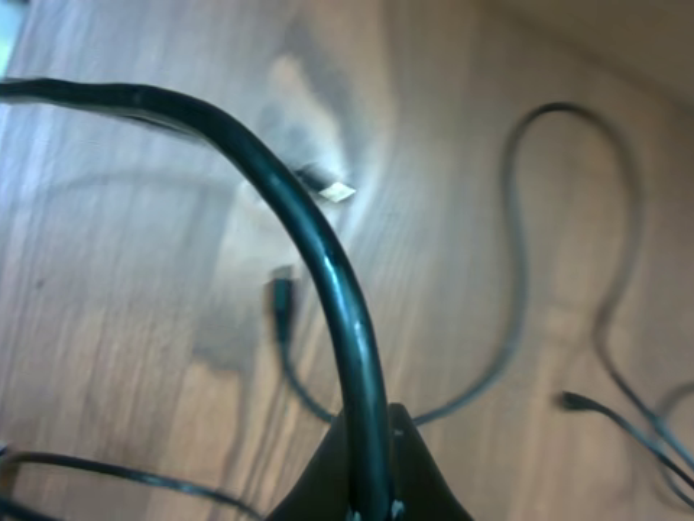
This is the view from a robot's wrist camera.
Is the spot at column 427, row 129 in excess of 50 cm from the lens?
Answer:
no
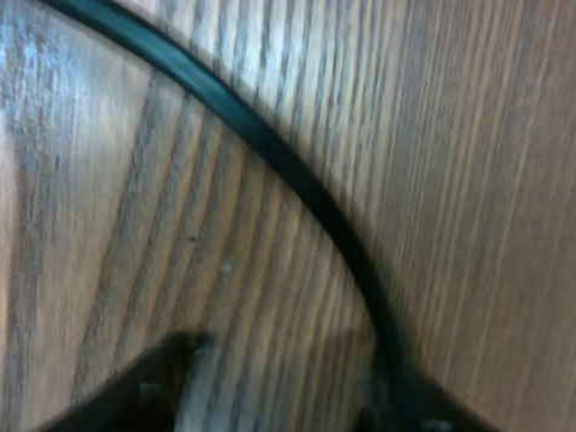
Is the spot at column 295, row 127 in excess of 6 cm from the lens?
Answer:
yes
